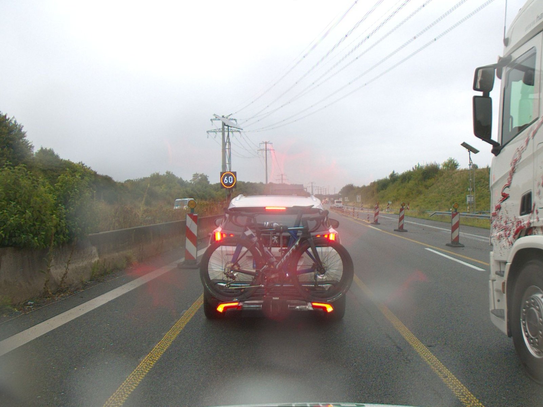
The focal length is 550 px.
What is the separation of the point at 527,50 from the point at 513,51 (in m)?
0.26

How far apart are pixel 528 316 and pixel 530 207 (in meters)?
1.00

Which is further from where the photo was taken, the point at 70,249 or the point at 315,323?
the point at 70,249

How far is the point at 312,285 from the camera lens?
20.1 ft

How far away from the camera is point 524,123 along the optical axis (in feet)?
16.0

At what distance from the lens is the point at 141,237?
1404 centimetres

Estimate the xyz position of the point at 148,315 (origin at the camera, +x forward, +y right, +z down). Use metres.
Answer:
(7.37, -1.64, 1.42)

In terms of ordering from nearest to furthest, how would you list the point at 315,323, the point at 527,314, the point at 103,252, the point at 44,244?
1. the point at 527,314
2. the point at 315,323
3. the point at 44,244
4. the point at 103,252

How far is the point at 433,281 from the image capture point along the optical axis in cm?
1038

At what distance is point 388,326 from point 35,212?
17.7 feet

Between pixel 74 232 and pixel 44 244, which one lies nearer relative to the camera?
pixel 44 244

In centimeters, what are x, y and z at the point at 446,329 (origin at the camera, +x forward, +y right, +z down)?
(654, 211, 145)

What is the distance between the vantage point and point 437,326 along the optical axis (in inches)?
266

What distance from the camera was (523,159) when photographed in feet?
16.8

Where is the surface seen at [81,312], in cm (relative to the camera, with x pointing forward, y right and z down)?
(751, -255, 140)

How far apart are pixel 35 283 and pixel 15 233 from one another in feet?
3.04

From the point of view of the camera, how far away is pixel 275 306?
5708mm

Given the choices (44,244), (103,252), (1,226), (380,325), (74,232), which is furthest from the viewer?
(103,252)

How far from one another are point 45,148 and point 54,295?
253 feet

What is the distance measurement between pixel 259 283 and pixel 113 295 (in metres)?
3.90

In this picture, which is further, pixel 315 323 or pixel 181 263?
pixel 181 263

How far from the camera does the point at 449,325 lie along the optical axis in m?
6.61

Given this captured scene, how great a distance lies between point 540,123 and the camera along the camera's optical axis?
4941 millimetres
